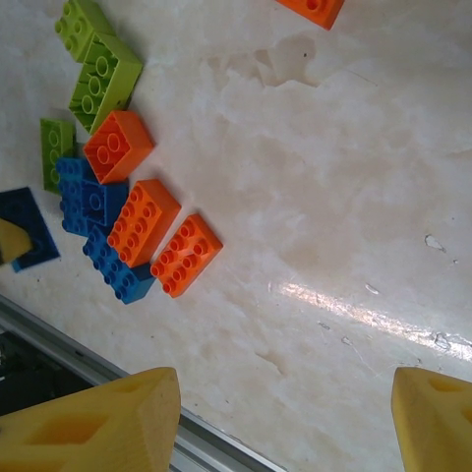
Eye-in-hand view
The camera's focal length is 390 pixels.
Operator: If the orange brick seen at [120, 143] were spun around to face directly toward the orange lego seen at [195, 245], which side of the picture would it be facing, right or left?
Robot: Right.
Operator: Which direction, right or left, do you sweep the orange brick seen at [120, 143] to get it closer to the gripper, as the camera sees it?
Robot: Right.
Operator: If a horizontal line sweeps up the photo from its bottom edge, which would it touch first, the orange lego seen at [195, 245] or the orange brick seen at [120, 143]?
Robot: The orange lego.
